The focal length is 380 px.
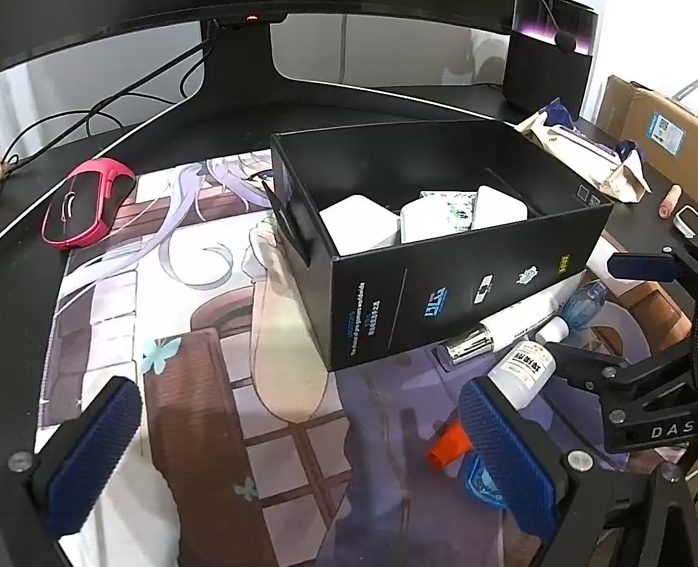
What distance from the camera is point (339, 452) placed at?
0.502 ft

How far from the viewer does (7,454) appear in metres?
0.121

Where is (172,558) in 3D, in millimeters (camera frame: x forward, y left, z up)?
(110, 65, -111)

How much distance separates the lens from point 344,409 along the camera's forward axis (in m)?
0.168

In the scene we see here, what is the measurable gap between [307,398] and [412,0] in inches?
14.25

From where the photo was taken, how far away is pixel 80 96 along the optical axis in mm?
383

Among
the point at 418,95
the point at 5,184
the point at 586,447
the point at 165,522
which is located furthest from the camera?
the point at 418,95

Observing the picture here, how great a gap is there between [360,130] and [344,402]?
0.159 m

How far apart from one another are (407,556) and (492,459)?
6.9 centimetres

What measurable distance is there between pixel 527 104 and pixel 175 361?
0.563m

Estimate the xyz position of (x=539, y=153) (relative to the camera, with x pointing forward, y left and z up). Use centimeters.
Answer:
(22.3, -13.1, 8.5)

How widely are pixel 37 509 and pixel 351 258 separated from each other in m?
0.120

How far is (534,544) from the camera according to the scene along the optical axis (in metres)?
0.121

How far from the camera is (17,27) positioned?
0.535ft

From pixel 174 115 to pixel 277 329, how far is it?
33.3 centimetres

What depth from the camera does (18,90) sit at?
32.9 cm

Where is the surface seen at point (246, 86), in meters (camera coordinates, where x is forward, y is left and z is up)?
(0.425, 0.125, 0.252)

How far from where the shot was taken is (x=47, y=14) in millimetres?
172

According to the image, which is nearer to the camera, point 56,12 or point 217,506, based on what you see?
point 217,506

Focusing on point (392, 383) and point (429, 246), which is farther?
point (392, 383)

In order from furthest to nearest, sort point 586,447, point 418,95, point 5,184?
point 418,95 → point 5,184 → point 586,447

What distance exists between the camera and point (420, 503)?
138mm

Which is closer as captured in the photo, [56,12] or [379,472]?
[379,472]
